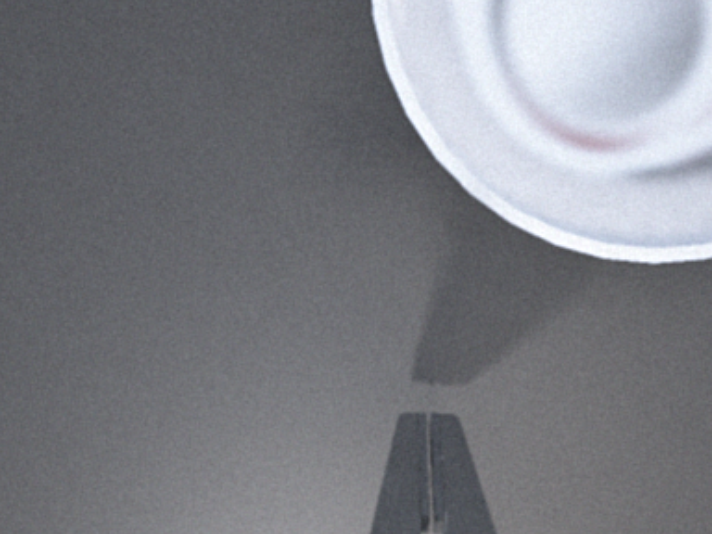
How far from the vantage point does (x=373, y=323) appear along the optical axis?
0.163 metres

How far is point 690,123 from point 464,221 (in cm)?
6.8

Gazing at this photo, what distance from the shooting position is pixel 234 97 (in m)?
0.163

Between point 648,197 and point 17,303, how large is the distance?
0.184 meters

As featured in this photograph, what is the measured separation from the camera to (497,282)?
0.520 ft

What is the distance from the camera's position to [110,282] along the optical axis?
0.559 ft

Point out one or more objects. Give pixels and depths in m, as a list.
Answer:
- bowl [666, 17]: 0.145 m

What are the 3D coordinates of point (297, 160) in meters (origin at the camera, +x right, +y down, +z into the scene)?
(-0.016, -0.031, 0.162)

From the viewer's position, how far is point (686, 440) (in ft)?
0.512

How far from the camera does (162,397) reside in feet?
0.563

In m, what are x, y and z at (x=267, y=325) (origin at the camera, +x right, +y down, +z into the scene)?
(-0.026, 0.018, 0.167)

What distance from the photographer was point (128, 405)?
0.567 feet

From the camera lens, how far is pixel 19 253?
6.79 inches
